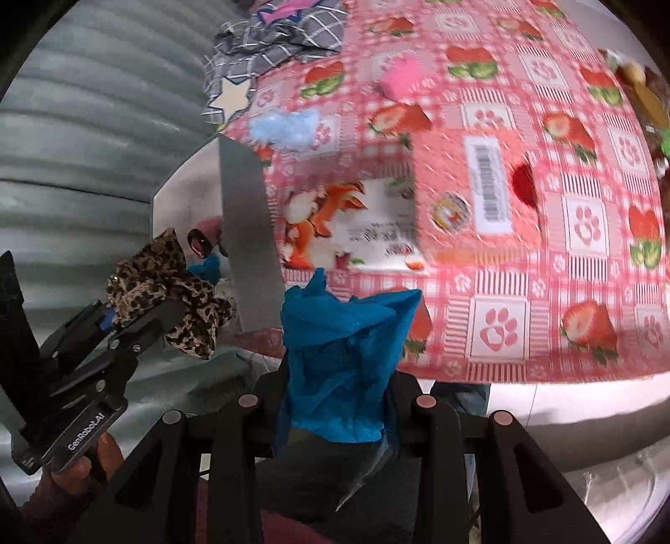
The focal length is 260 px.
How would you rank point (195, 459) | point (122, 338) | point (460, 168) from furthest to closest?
point (460, 168), point (122, 338), point (195, 459)

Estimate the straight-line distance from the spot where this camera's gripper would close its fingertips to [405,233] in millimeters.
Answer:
141

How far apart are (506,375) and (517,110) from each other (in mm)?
327

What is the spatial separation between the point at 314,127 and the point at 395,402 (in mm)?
356

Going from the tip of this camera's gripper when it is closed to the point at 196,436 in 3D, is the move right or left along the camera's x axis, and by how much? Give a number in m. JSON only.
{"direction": "left", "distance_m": 0.046}

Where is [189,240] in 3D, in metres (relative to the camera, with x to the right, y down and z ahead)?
(-0.257, -0.078, 0.389)

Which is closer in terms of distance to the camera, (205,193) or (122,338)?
(122,338)

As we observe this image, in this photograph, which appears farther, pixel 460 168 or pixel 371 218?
pixel 371 218

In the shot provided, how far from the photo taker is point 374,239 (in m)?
0.236

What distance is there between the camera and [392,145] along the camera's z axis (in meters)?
0.290

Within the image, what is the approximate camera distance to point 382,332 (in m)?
0.086

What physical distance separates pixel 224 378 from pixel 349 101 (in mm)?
1076

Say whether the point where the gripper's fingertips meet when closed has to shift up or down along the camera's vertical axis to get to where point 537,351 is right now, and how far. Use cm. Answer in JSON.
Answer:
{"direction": "down", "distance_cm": 3.3}

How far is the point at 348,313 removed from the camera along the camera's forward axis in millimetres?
85

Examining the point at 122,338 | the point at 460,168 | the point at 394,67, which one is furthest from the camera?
the point at 394,67

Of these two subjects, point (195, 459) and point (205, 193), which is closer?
point (195, 459)

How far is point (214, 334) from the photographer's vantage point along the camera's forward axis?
152 millimetres

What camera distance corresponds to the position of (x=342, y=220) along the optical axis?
24.8 centimetres

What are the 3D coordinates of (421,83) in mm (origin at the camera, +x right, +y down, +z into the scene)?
(118, -287, 268)

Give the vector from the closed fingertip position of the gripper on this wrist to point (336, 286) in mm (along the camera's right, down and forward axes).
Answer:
(-3, -36, 197)

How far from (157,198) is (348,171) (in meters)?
0.353

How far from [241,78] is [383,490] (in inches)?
28.29

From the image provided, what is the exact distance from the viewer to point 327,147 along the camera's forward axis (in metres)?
0.329

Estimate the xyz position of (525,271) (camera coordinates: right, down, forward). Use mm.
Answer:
(209, -15, 231)

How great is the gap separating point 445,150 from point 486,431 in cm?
14.6

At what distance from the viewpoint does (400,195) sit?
0.227 meters

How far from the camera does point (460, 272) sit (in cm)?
26.4
